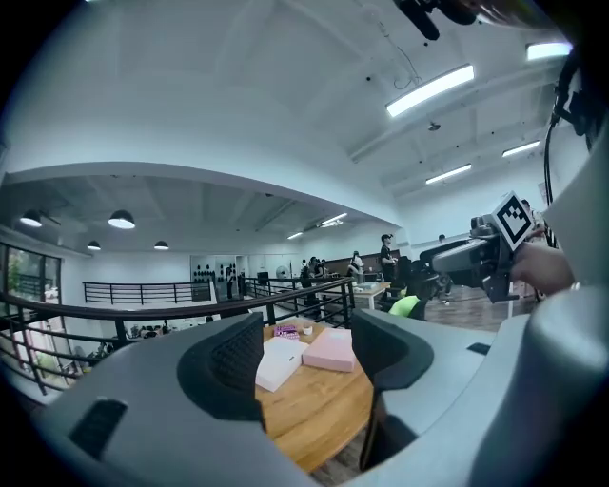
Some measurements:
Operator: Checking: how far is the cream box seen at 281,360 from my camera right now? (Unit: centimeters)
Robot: around 52.8 centimeters
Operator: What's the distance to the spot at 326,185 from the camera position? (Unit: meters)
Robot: around 2.052 meters
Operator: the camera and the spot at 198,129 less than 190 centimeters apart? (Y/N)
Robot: Y
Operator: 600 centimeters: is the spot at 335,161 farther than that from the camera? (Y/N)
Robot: N
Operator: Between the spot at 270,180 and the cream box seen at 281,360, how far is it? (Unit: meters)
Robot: around 1.529 meters
